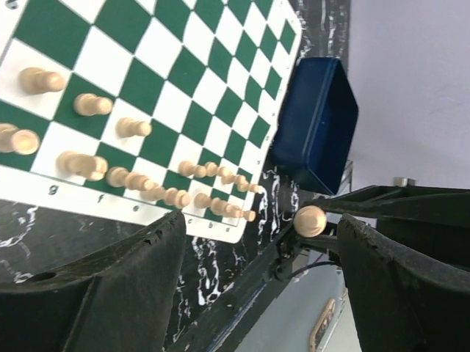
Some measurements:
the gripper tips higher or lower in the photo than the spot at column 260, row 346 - higher
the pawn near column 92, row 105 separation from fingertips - 14.7 cm
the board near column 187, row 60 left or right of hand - left
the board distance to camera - 30.1 cm
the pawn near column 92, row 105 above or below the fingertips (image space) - above
